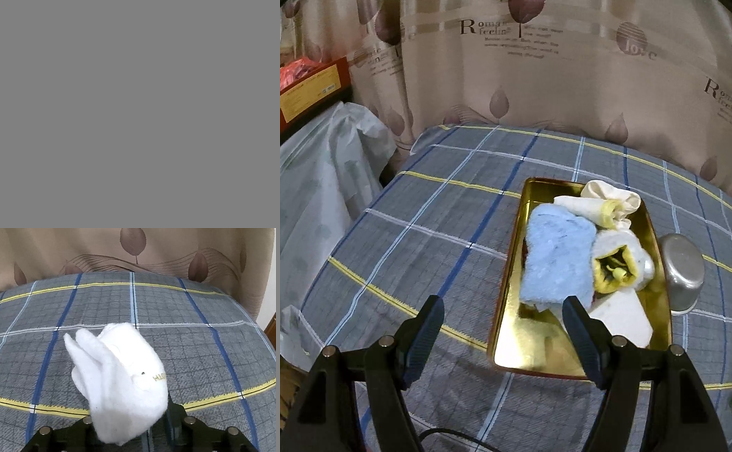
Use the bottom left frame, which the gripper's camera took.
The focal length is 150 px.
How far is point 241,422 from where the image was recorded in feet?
0.315

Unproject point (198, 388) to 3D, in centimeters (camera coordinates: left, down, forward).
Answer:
(-5.7, 4.4, 12.5)

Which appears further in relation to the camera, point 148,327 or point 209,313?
point 209,313

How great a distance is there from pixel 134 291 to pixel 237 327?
17.6cm

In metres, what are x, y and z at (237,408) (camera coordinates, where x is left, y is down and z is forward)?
(-0.096, 0.063, 0.107)

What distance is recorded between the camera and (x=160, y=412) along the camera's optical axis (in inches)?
2.86

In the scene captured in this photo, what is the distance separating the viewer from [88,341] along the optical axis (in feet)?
0.285

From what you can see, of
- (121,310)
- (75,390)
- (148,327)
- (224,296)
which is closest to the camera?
(75,390)

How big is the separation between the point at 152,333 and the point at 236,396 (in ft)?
0.386

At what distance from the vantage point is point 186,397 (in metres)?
0.119

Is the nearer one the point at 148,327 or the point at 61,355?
the point at 61,355

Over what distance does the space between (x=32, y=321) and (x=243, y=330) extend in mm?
326

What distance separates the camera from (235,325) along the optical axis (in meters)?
0.194

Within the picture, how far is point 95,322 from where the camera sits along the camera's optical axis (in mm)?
187

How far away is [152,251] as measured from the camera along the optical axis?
266 mm

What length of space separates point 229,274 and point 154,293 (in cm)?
22.4

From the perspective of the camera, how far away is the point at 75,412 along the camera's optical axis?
0.105m

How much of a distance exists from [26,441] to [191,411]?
0.148 metres

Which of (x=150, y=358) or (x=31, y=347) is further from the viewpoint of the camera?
(x=31, y=347)

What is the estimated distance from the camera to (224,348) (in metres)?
0.161

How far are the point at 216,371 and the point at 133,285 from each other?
196mm

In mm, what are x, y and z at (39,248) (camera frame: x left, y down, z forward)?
(195, -191, 206)

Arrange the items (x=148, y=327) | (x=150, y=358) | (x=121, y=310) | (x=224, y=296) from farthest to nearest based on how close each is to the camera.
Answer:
(x=224, y=296) → (x=121, y=310) → (x=148, y=327) → (x=150, y=358)
